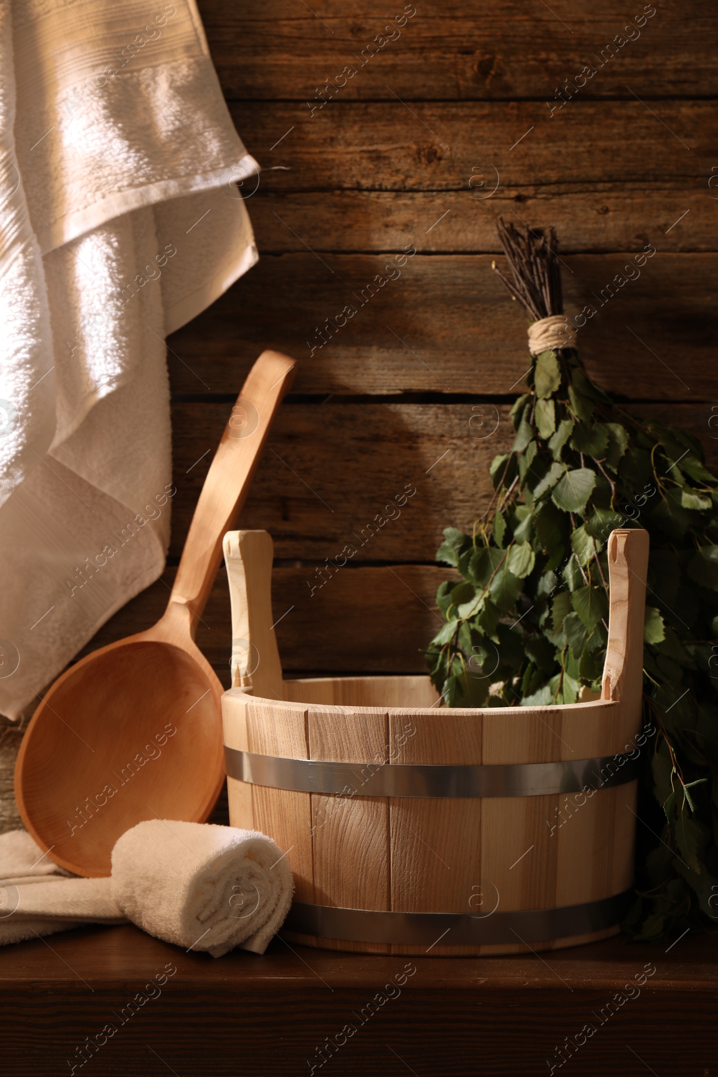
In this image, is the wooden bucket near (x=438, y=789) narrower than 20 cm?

No

